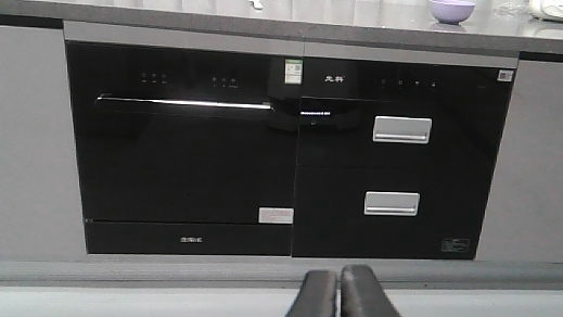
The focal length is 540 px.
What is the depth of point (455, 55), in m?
1.452
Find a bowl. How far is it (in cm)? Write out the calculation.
Pixel: (449, 11)
Endpoints: (431, 11), (472, 11)
Apparent size = 472 − 431 = 41 px
True size ≈ 11.4 cm
Depth = focal length × true size / apparent size = 540 × 11.4 / 41 = 150.1 cm
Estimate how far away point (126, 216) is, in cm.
153.2
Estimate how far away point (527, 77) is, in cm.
149.6
